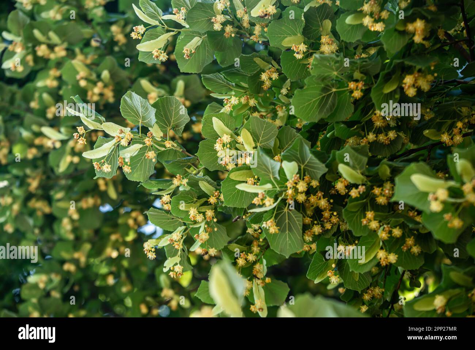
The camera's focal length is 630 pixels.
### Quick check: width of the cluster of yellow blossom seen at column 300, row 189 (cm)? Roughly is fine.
Something like 4 centimetres.

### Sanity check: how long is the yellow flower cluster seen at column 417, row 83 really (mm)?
Roughly 46 millimetres at its longest.

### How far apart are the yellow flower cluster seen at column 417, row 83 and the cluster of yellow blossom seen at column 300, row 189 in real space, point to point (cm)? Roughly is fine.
Estimated: 21 centimetres.

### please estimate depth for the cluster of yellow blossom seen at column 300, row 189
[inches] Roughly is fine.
The depth is 33 inches.

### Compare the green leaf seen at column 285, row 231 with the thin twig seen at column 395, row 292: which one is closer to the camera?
The green leaf, I think.

